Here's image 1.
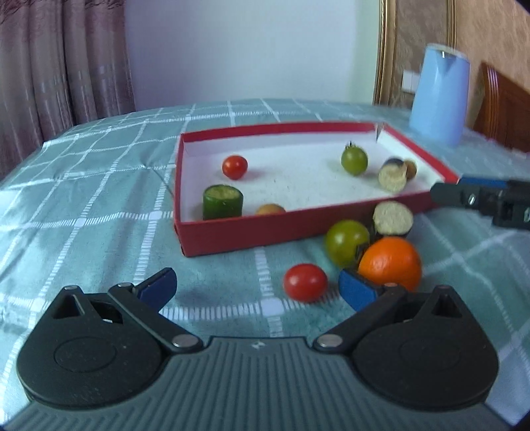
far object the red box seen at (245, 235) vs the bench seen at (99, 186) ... The bench
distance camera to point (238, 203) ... 193 millimeters
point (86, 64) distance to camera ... 690 millimeters
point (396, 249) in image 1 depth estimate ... 130 millimeters
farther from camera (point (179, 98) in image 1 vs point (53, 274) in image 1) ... Point (179, 98) in image 1
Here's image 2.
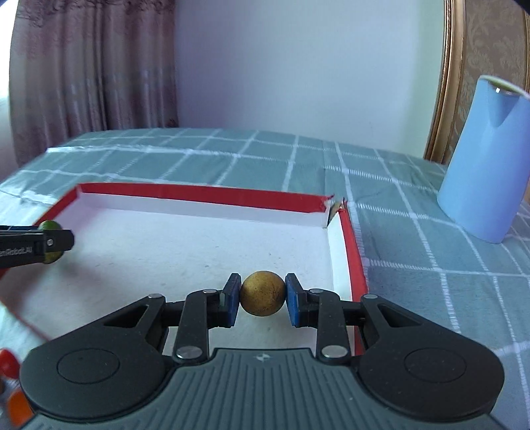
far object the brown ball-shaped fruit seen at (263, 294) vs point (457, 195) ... Point (457, 195)
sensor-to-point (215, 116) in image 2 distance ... 1143 millimeters
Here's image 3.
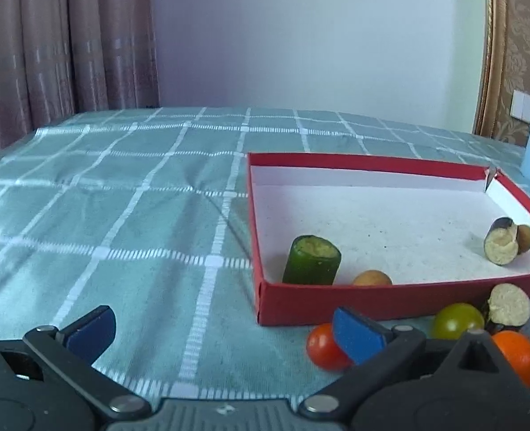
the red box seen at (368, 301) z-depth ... 172 millimeters
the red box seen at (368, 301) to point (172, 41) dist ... 1279 millimeters
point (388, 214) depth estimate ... 297 millimeters
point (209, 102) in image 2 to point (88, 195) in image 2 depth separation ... 858 millimeters
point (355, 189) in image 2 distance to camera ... 335 millimeters
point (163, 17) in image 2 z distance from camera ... 872 millimeters
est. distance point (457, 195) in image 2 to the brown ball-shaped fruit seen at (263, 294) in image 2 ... 340 millimeters
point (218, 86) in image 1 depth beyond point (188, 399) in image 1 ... 1040 millimeters
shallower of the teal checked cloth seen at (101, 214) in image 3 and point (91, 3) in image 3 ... The teal checked cloth seen at (101, 214) in image 3
